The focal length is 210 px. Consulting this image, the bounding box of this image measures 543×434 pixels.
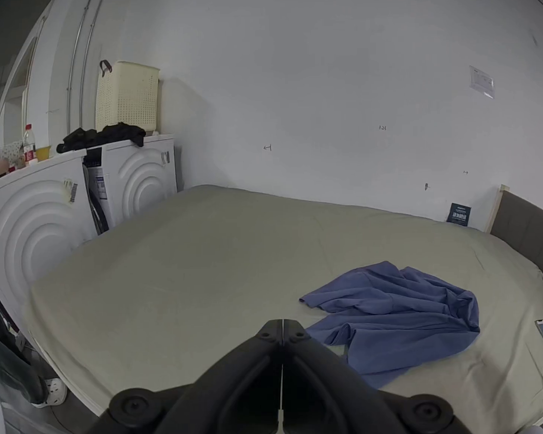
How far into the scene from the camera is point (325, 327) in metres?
0.356

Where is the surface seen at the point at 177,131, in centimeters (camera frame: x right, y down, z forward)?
(-65.6, -59.8, 131.1)

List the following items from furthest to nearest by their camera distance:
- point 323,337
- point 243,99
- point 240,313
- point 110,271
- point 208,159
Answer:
point 208,159, point 243,99, point 110,271, point 240,313, point 323,337

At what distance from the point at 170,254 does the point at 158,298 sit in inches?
7.36

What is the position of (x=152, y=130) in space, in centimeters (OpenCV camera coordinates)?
(-80.1, -59.4, 121.4)

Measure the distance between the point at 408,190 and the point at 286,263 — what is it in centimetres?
95.7

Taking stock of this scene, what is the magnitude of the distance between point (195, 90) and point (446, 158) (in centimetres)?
160.5

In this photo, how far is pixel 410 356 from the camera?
0.267 m

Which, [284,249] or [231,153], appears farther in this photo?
[231,153]

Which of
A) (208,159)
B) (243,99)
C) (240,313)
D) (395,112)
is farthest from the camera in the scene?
(208,159)

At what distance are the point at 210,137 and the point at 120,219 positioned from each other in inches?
28.92

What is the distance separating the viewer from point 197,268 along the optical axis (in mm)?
529

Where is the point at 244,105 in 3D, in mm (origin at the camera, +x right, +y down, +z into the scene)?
(-164, -667, 1148)

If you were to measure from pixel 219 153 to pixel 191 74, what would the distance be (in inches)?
23.44

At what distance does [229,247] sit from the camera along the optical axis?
24.92 inches

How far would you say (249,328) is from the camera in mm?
361

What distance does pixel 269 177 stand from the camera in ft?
4.154

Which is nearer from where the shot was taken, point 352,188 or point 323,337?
point 323,337

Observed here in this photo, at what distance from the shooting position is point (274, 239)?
2.272ft

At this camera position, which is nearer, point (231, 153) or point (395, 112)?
point (395, 112)

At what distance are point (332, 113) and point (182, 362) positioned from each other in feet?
3.998

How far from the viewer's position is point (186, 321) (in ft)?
1.196

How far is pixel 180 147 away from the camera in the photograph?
1345 mm
